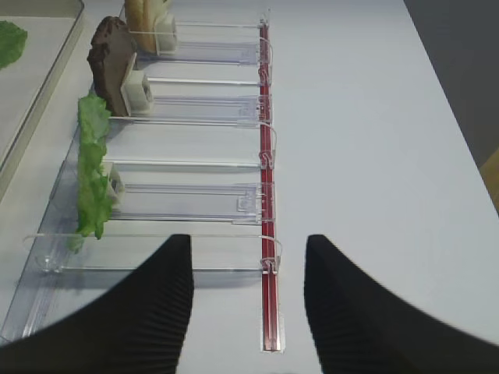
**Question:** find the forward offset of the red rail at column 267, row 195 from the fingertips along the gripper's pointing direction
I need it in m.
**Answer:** 0.205 m

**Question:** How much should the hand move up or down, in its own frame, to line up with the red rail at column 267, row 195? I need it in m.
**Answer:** down: 0.073 m

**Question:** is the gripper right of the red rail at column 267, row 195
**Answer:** no

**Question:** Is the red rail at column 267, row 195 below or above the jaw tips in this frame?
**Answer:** above

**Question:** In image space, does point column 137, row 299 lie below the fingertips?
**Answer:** yes

